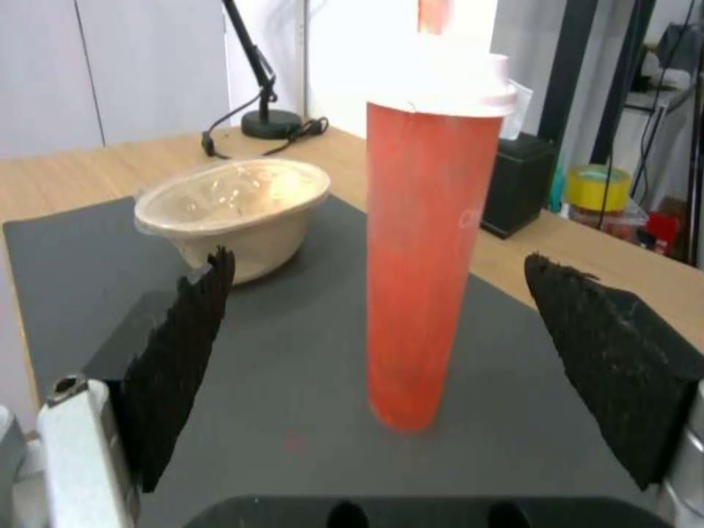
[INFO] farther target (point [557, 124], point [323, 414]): Point [557, 124]
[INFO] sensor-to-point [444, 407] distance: 30.2 cm
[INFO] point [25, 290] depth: 37.7 cm
